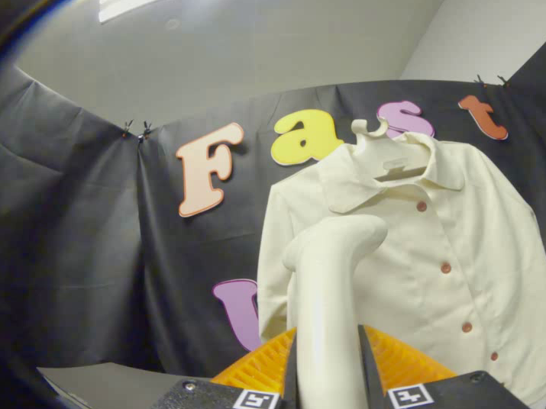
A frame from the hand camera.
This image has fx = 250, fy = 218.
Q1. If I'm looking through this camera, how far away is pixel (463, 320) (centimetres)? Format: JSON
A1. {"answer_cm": 20.6}

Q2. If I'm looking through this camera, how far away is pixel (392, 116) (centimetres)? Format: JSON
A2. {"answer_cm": 77.5}

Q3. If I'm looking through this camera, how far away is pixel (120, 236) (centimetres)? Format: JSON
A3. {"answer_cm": 66.3}

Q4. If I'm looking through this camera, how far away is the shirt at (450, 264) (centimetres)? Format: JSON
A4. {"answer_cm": 24.7}

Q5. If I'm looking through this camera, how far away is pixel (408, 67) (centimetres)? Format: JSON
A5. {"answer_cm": 179.7}

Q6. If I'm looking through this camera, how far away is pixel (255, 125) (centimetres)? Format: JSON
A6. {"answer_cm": 86.7}

